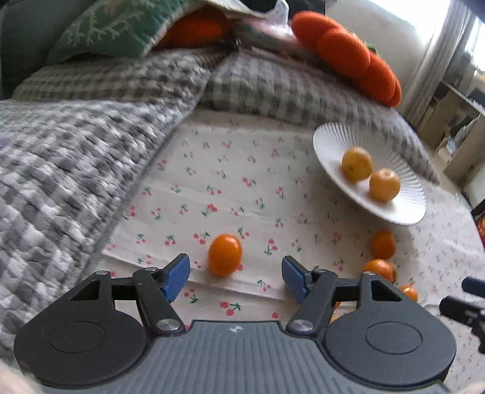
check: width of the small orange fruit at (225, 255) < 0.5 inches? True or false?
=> False.
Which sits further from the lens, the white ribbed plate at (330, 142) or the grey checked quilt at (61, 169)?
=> The white ribbed plate.
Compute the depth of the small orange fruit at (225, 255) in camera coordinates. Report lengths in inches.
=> 7.3 inches.
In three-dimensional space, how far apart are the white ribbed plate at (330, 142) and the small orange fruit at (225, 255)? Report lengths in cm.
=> 25.4 centimetres.
